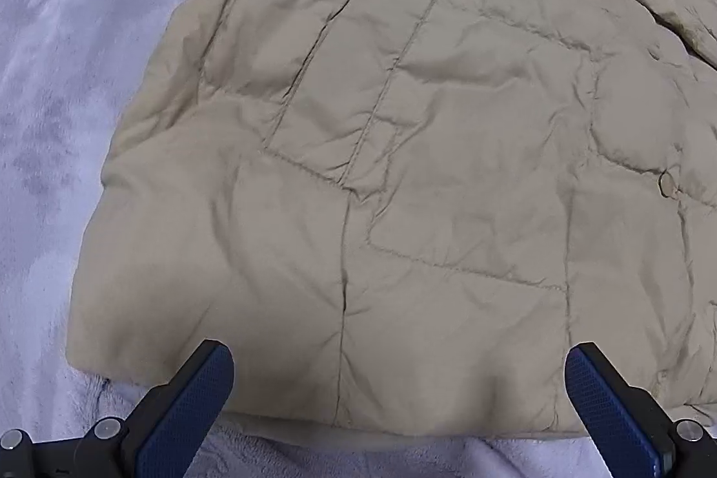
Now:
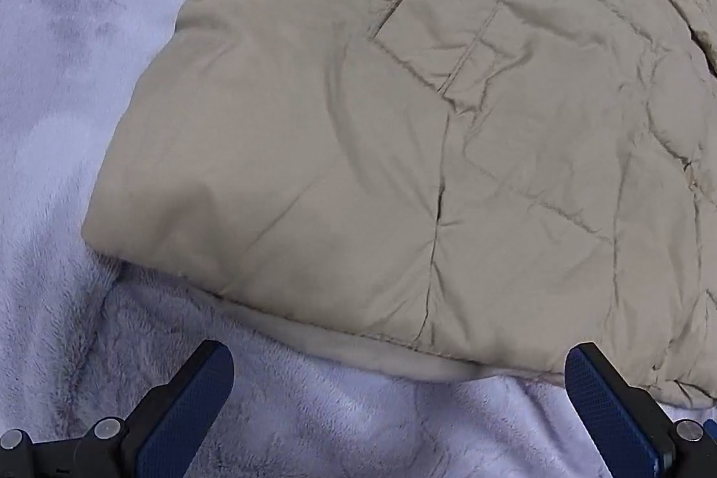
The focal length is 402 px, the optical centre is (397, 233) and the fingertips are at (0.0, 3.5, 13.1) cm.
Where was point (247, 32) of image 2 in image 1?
[146, 186]
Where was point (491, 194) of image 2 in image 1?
[402, 273]
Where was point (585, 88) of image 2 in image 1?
[502, 133]
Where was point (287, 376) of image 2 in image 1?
[238, 450]
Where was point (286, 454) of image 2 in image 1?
out of view
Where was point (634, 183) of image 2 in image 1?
[583, 219]
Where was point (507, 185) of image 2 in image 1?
[420, 260]
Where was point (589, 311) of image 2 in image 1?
[534, 369]
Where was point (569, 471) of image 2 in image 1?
out of view
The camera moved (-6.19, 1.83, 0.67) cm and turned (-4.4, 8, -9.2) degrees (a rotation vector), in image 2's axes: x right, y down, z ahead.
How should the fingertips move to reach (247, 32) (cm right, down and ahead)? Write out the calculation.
Match in image 1: (146, 186)
Lens distortion: too large to triangulate
Depth ≈ 11.4 cm
Right of the camera ≈ -4.9 cm
Down from the camera ≈ -6.6 cm
Offset = (right, down, depth) − fingertips = (-4.9, -6.6, 11.4) − (0.0, 3.5, 13.1) = (-4.9, -10.1, -1.7) cm
Between the fingers? no
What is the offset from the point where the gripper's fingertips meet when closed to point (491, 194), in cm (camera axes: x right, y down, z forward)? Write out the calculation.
Match in image 1: (402, 273)
Lens distortion: small
Corrected for the turn = (402, 273) rotated by (4.4, -8, 9.2) degrees = (342, 238)
Disparity in x = 342 − 491 = -149 px
Pixels from centre = 342 − 397 = -55 px
Depth = (focal length × move right − pixels from centre × move ahead) ÷ disparity = (402 × (-6.19) − (-55) × 0.67) ÷ (-149) = (-2488.38 − (-36.85)) ÷ (-149) = -2451.53 ÷ (-149) = 16.5 cm
Right of the camera = (x − centre x) × depth ÷ focal length = (491 − 397) × 16.5 ÷ 402 = 3.9 cm
Down from the camera = (y − centre y) × depth ÷ focal length = (194 − 233) × 16.5 ÷ 402 = -1.6 cm
Offset = (right, down, depth) − fingertips = (3.9, -1.6, 16.5) − (0.0, 3.5, 13.1) = (3.9, -5.1, 3.4) cm
Between the fingers? no
